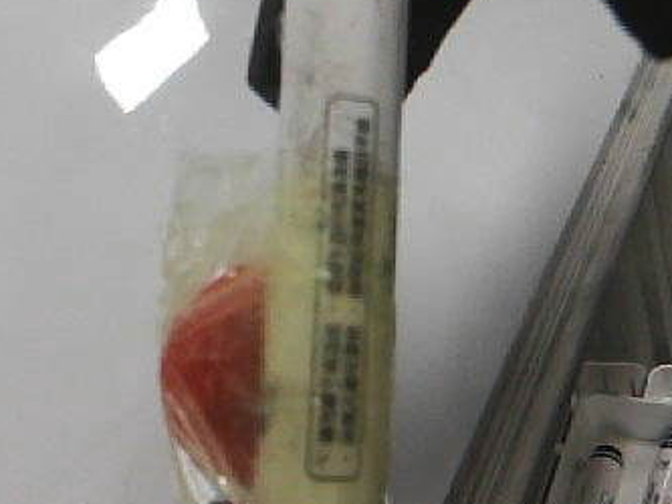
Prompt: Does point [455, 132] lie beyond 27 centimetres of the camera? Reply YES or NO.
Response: YES

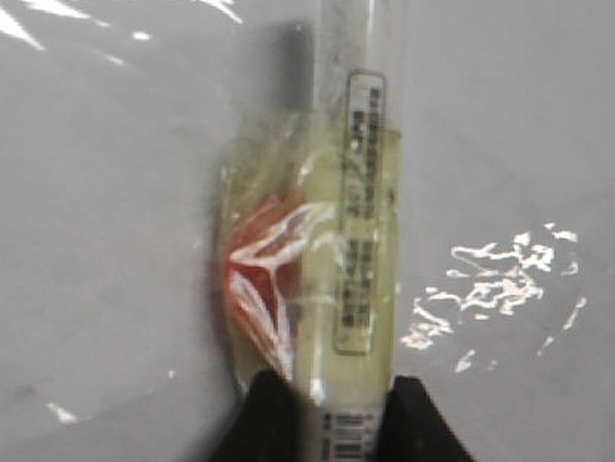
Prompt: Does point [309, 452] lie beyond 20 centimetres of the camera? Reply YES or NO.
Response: NO

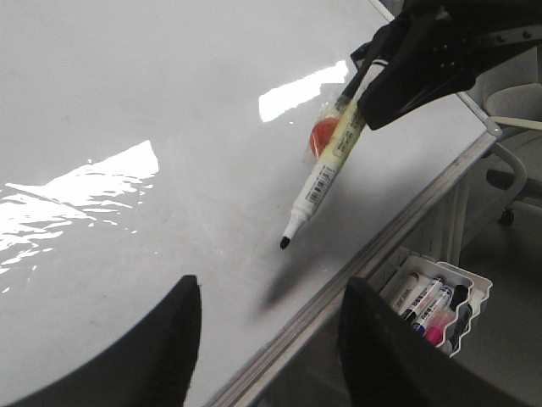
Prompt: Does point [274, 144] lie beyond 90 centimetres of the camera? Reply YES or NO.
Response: NO

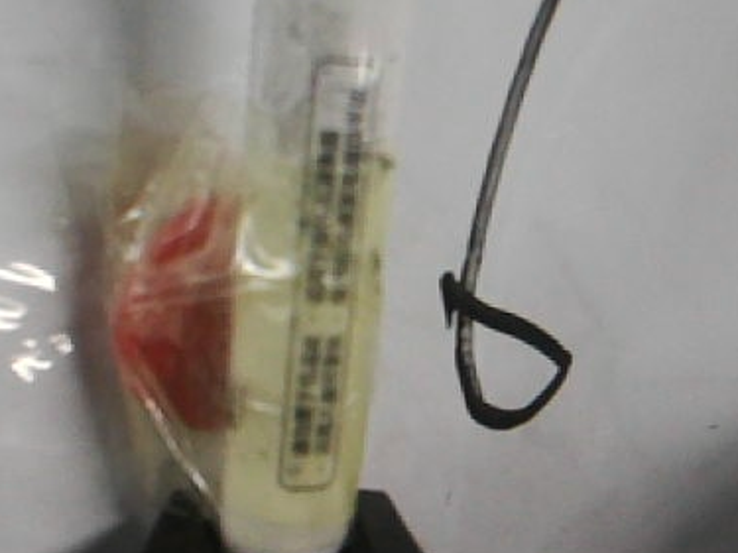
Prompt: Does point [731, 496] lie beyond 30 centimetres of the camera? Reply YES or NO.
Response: NO

